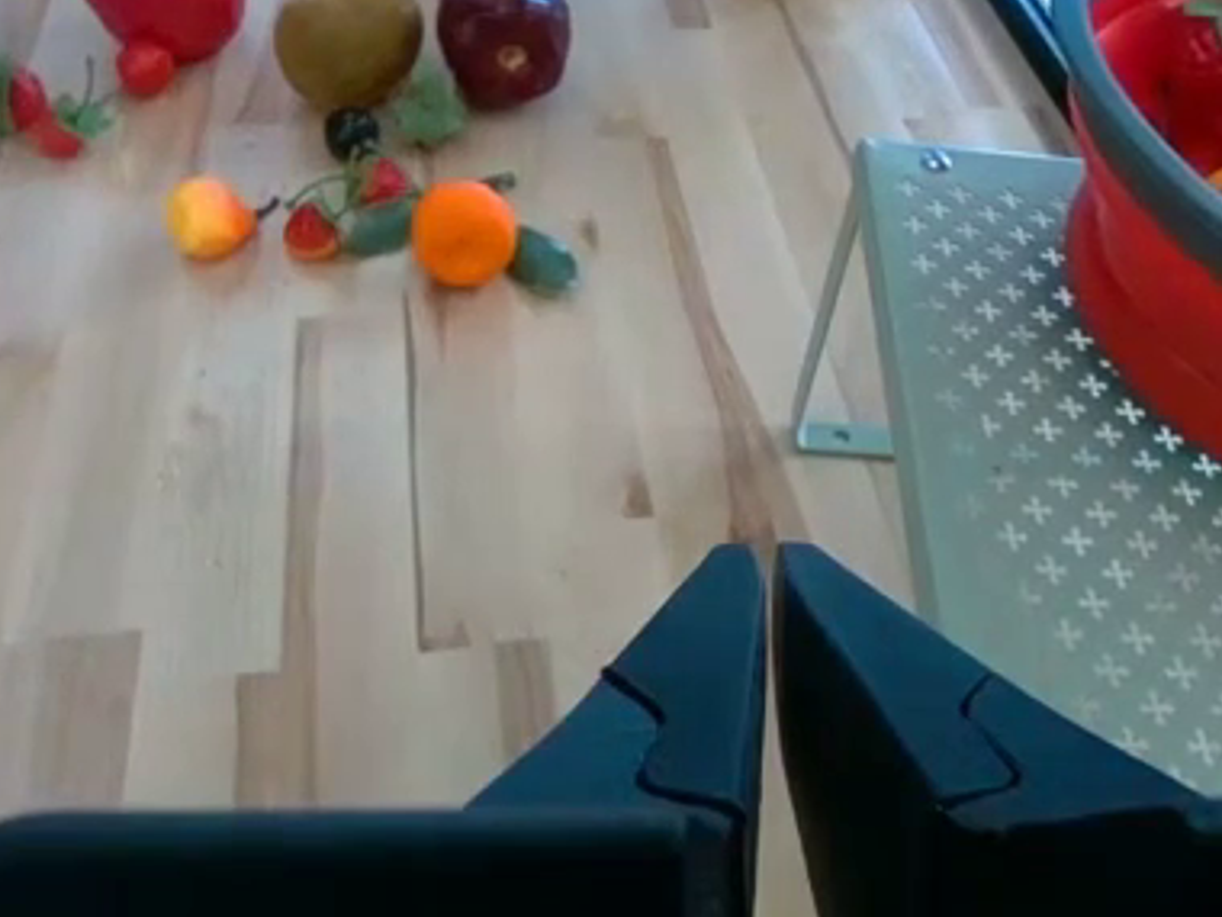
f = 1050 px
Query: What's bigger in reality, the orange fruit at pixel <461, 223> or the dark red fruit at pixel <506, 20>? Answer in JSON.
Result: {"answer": "dark red fruit"}
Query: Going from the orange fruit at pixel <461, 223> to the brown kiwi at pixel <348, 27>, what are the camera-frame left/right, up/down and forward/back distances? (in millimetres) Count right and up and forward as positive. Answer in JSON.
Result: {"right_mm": -63, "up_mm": 100, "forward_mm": 51}
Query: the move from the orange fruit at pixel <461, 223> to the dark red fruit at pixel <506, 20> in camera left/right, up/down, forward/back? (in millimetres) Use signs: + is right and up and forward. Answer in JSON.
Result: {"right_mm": 8, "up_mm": 106, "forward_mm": 61}
